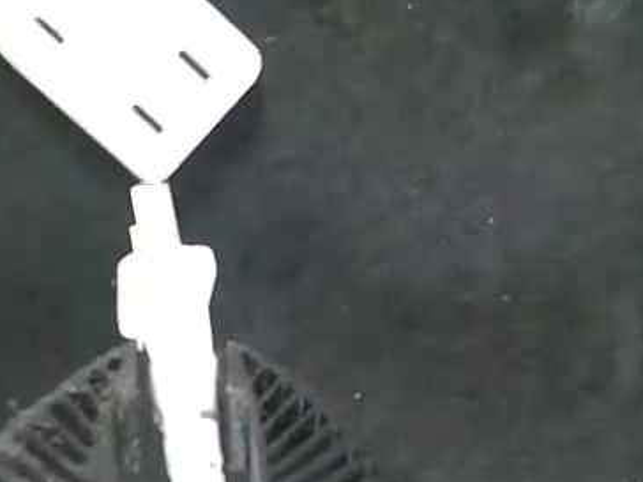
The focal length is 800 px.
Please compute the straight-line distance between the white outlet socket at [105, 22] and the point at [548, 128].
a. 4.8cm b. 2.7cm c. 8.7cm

c

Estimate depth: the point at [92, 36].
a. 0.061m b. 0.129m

b

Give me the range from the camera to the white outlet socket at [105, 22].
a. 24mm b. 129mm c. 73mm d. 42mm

b

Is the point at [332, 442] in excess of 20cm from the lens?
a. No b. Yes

a

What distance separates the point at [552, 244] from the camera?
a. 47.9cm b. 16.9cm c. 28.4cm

b

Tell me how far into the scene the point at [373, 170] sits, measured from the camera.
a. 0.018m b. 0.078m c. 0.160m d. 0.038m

c

